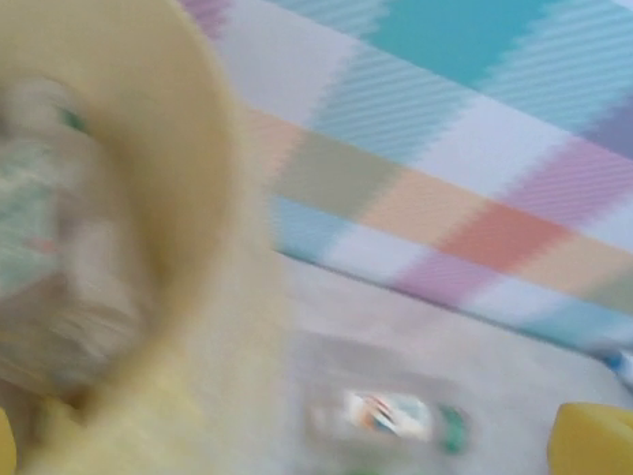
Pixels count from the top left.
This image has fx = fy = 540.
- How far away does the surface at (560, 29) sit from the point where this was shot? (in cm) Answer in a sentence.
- The surface at (560, 29) appears at a camera distance of 32.9 centimeters.
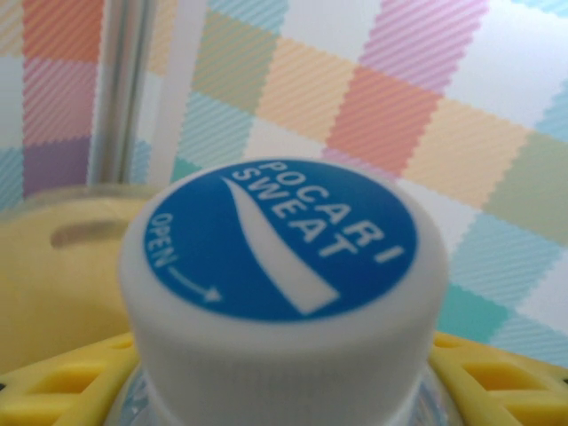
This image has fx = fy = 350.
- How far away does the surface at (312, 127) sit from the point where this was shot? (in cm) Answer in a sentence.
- The surface at (312, 127) appears at a camera distance of 38.3 centimeters.
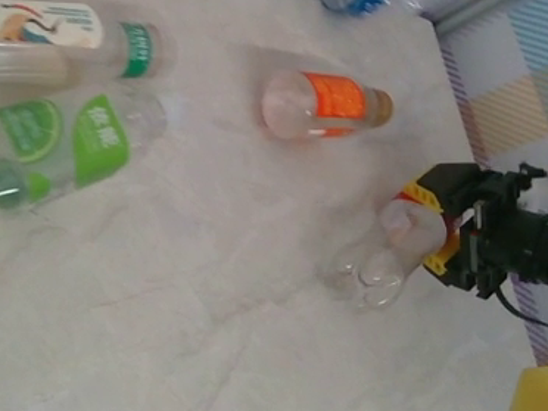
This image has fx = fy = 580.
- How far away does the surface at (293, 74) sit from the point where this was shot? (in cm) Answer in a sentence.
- The surface at (293, 74) appears at a camera distance of 49.6 centimeters.
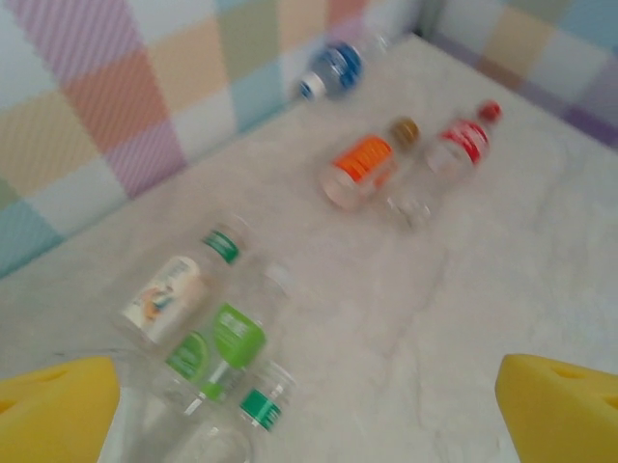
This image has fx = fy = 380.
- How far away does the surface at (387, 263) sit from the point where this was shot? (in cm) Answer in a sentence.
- The surface at (387, 263) appears at a camera distance of 43.9 centimeters.
